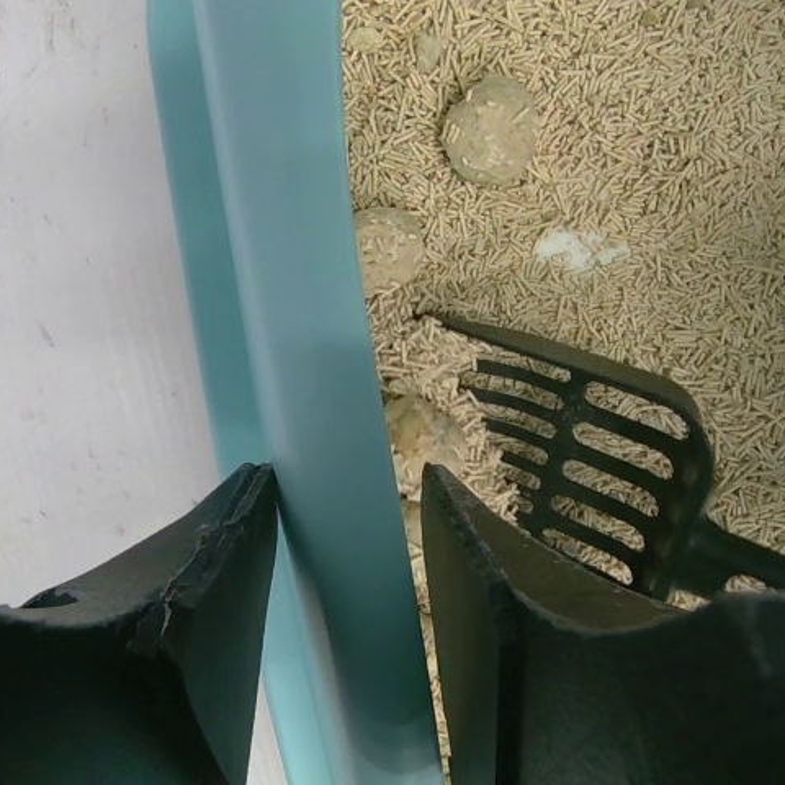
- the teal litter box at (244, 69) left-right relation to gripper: left
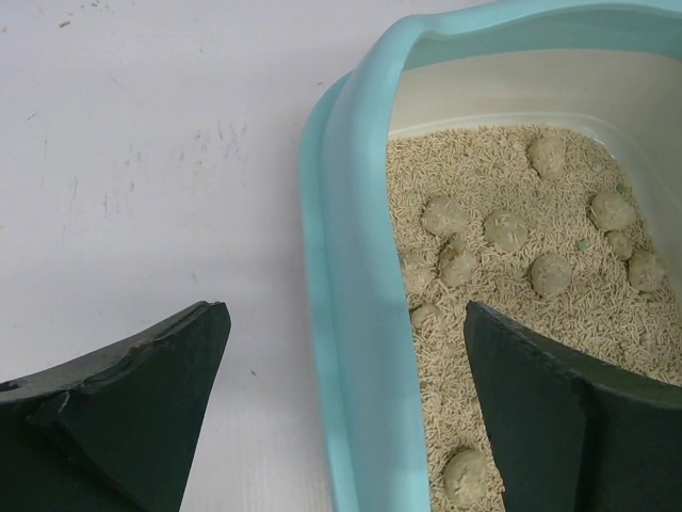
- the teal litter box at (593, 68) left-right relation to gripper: right
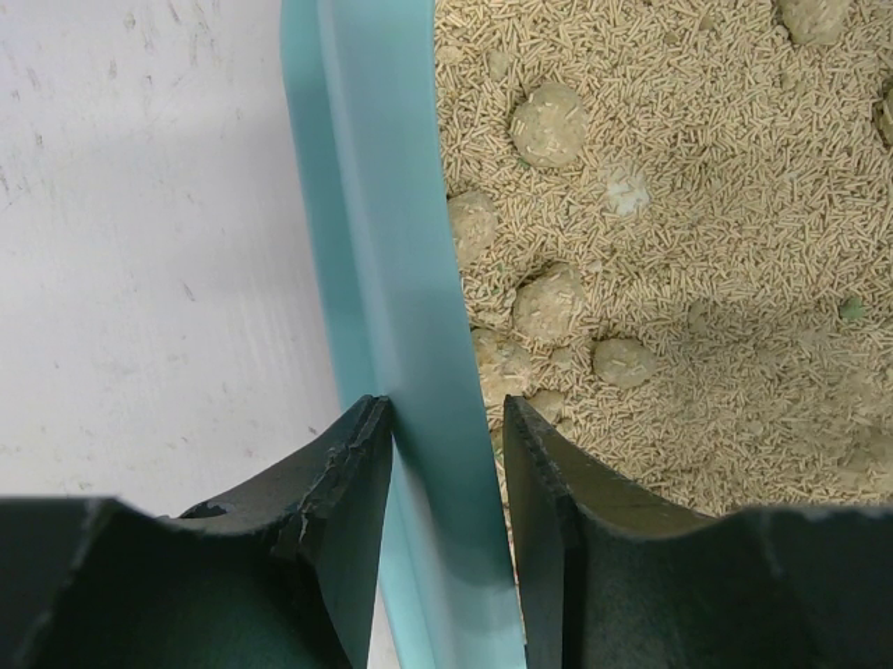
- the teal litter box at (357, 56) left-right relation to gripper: left
